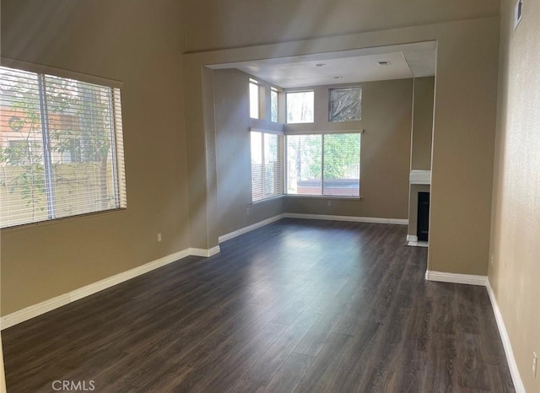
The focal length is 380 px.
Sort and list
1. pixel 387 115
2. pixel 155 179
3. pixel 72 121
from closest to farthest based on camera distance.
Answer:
pixel 72 121 → pixel 155 179 → pixel 387 115

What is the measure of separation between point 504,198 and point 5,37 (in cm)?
437

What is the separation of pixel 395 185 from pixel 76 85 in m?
6.20

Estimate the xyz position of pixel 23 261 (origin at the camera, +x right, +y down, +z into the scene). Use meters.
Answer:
(-2.19, 0.57, 3.39)

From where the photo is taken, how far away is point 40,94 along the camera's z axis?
351 centimetres

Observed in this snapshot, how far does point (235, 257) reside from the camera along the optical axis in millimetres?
5469

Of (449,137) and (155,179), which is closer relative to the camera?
(449,137)

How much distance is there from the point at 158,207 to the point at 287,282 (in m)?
1.94

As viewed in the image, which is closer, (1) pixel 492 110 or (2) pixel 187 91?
(1) pixel 492 110

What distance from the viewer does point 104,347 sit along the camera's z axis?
2.93 meters

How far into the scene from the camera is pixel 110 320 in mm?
3428

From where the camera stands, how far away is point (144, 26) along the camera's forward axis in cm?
465

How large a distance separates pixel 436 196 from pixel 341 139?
438 centimetres

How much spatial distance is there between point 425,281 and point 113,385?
11.0ft

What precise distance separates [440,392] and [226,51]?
449 cm

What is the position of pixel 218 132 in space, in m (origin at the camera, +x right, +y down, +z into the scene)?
(-0.85, -1.05, 6.34)

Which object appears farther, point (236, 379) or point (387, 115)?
point (387, 115)

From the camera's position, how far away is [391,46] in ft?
14.1

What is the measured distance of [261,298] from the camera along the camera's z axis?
3.87 m

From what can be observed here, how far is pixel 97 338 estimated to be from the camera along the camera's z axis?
308 cm

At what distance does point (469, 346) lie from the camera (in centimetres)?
288

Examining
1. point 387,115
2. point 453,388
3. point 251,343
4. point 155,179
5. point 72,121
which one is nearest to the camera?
point 453,388

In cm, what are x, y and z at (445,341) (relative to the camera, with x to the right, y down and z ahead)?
(135, 112, 295)
